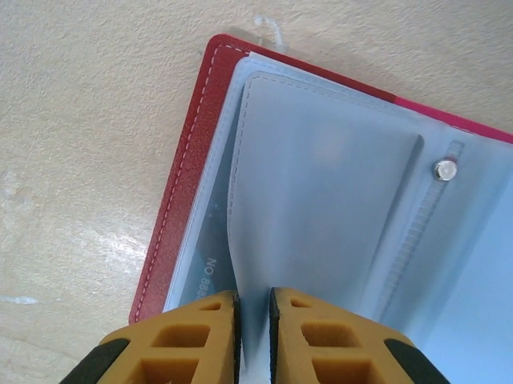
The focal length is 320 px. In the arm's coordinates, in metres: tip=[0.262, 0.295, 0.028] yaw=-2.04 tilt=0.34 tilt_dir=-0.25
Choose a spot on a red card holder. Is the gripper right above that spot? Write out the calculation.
Red card holder: pixel (172, 217)
Where the gripper would land: (258, 295)
Offset right in the picture: about -0.030 m
Offset up in the picture: about 0.023 m
Picture right, in the arm's axes = (cos(yaw), sin(yaw)) = (cos(-2.04), sin(-2.04)) = (-0.452, -0.892)
Picture up, in the arm's axes = (-sin(yaw), cos(yaw)) = (0.892, -0.452)
Move = offset right * picture right + offset up * picture up = -0.030 * (-0.452, -0.892) + 0.023 * (0.892, -0.452) = (0.034, 0.016) m
Target = tip + move = (0.262, 0.295) + (0.034, 0.016) = (0.296, 0.311) m
Distance to move = sqrt(0.034^2 + 0.016^2) = 0.038 m
Lined up (within 0.02 m)? 0.038 >= 0.02, so no
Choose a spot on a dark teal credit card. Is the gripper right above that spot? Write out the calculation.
Dark teal credit card: pixel (202, 259)
Where the gripper would land: (258, 295)
Offset right in the picture: about -0.019 m
Offset up in the picture: about 0.009 m
Picture right, in the arm's axes = (cos(yaw), sin(yaw)) = (cos(-2.04), sin(-2.04)) = (-0.452, -0.892)
Picture up, in the arm's axes = (-sin(yaw), cos(yaw)) = (0.892, -0.452)
Move = offset right * picture right + offset up * picture up = -0.019 * (-0.452, -0.892) + 0.009 * (0.892, -0.452) = (0.017, 0.013) m
Target = tip + move = (0.262, 0.295) + (0.017, 0.013) = (0.279, 0.308) m
Distance to move = sqrt(0.017^2 + 0.013^2) = 0.021 m
Lined up (within 0.02 m)? 0.021 >= 0.02, so no
